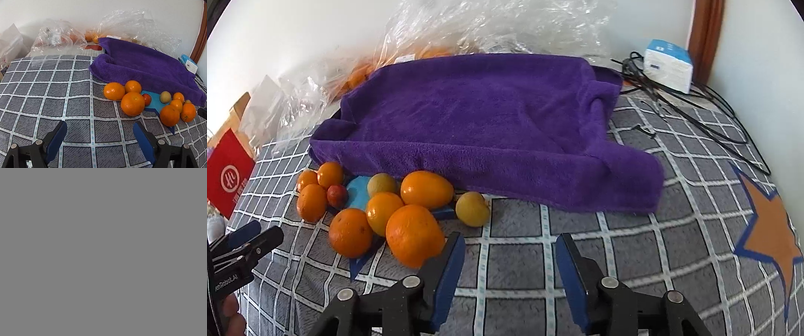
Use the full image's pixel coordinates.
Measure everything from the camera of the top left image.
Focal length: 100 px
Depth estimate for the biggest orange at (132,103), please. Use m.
0.139 m
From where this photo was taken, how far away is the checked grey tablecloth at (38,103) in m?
0.138 m
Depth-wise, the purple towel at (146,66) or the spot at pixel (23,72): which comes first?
the spot at pixel (23,72)
